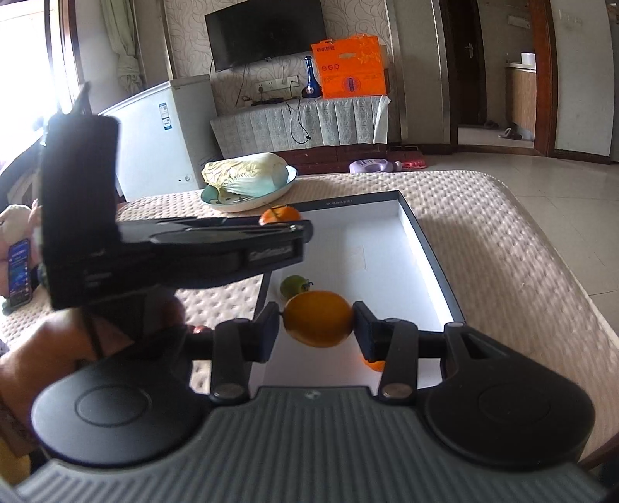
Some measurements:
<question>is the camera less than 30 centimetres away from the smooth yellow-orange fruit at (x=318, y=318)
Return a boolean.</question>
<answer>true</answer>
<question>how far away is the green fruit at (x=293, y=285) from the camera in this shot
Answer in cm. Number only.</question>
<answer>29.5</answer>
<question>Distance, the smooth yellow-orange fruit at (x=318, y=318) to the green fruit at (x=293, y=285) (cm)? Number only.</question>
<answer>17.6</answer>
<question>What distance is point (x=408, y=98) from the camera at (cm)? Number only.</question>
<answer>187.3</answer>
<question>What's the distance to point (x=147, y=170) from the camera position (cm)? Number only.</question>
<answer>191.4</answer>
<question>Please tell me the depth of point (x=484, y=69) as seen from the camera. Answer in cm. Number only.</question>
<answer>248.1</answer>
